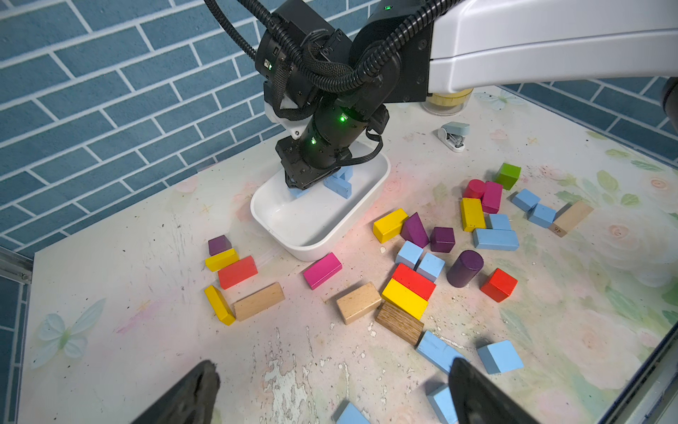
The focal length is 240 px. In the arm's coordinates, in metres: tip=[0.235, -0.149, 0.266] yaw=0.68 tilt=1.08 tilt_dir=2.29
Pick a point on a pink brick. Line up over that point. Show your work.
Pink brick: pixel (328, 265)
Going straight down, the gripper lands at: (346, 390)
Error right in the image ~ -0.021 m
Error up in the image ~ 0.156 m
Image right, in the arm's axes = (cos(yaw), sin(yaw)) = (cos(0.68), sin(0.68)) = (0.778, 0.629)
Image up, in the arm's axes = (-sin(yaw), cos(yaw)) = (-0.629, 0.778)
Move = error right * image right + error up * image up = -0.021 * (0.778, 0.629) + 0.156 * (-0.629, 0.778) = (-0.114, 0.108) m
Target = tip + move = (0.235, -0.149) + (-0.114, 0.108) = (0.121, -0.041) m
Distance to move = sqrt((-0.114)**2 + 0.108**2) = 0.157 m
Lined up already (within 0.02 m)? 0.157 >= 0.02, so no
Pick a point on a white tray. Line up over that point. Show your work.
White tray: pixel (307, 223)
Going straight down, the gripper lands at: (346, 390)
Error right in the image ~ -0.061 m
Error up in the image ~ 0.245 m
Image right, in the arm's axes = (cos(yaw), sin(yaw)) = (cos(0.68), sin(0.68)) = (0.778, 0.629)
Image up, in the arm's axes = (-sin(yaw), cos(yaw)) = (-0.629, 0.778)
Move = error right * image right + error up * image up = -0.061 * (0.778, 0.629) + 0.245 * (-0.629, 0.778) = (-0.202, 0.152) m
Target = tip + move = (0.235, -0.149) + (-0.202, 0.152) = (0.033, 0.003) m
Distance to move = sqrt((-0.202)**2 + 0.152**2) = 0.253 m
Lined up already (within 0.02 m)? 0.253 >= 0.02, so no
